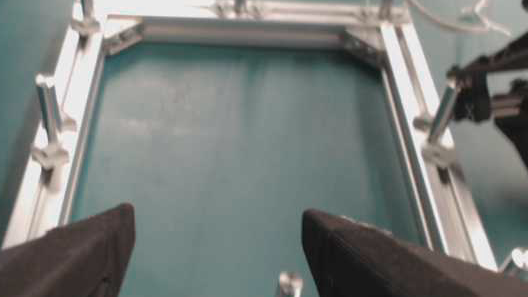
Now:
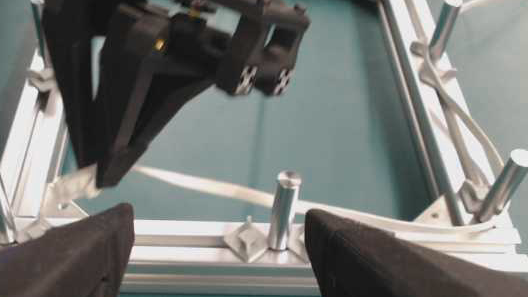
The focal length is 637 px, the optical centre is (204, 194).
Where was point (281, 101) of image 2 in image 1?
[283, 174]
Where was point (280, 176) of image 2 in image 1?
[281, 277]
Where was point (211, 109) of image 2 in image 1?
[211, 181]
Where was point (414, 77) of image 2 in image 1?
[416, 151]
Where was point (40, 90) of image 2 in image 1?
[43, 167]
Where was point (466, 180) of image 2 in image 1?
hidden
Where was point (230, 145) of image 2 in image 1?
[232, 221]
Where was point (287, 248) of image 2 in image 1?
out of view
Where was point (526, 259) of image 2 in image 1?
out of view
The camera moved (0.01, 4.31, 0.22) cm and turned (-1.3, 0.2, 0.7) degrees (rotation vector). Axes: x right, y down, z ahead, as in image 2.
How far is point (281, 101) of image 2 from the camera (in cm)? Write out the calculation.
In image 1: (283, 174)
Lens distortion: small
Without the rotation = (283, 174) rotated by (1.3, -0.2, -0.7) degrees = (280, 159)
Disparity in y = 159 - 101 = 58 px
Pixels from centre = 159 - 194 = -35 px
Depth = (focal length * move down - pixels from centre * move ahead) / disparity = (637 * 4.31 - (-35) * 0.22) / 58 = (2745.47 - (-7.7)) / 58 = 2753.17 / 58 = 47.5 cm
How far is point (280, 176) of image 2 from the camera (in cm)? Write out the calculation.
In image 1: (281, 277)
Lens distortion: small
Without the rotation = (281, 277) rotated by (1.3, -0.2, -0.7) degrees = (279, 261)
Disparity in y = 261 - 176 = 85 px
Pixels from centre = 261 - 194 = 67 px
Depth = (focal length * move down - pixels from centre * move ahead) / disparity = (637 * 4.31 - 67 * 0.22) / 85 = (2745.47 - 14.74) / 85 = 2730.73 / 85 = 32.1 cm
